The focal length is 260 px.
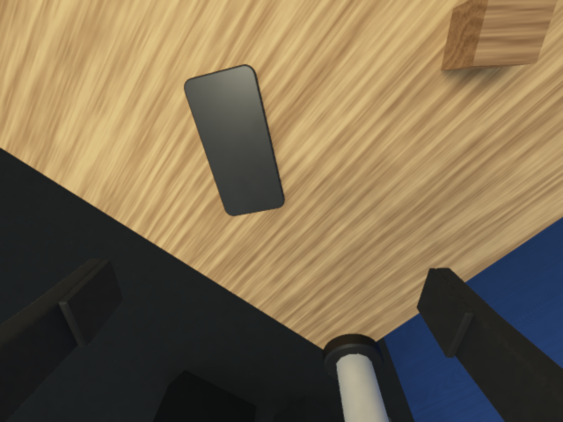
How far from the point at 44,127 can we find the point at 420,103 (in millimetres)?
391

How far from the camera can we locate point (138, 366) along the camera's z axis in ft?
5.352

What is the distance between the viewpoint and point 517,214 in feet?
0.961

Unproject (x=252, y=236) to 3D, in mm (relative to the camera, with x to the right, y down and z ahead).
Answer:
(-36, 31, 320)

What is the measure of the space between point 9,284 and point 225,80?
6.213ft

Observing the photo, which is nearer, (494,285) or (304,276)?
(304,276)

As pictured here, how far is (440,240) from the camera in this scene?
1.022ft

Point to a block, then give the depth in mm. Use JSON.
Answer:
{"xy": [496, 33], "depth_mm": 185}

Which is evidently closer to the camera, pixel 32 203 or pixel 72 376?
pixel 32 203

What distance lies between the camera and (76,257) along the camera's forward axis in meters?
1.283

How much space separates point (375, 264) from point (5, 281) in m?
1.939

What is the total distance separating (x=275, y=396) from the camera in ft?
5.604

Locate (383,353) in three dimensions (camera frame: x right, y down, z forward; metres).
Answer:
(0.597, 0.832, 1.486)

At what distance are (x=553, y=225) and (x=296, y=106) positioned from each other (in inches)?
20.88

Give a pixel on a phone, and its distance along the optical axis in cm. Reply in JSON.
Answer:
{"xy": [236, 139], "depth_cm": 26.3}

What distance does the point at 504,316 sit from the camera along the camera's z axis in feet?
1.423

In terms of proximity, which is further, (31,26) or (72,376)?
(72,376)

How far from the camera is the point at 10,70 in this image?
0.826 feet

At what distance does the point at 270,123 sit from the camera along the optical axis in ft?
0.861
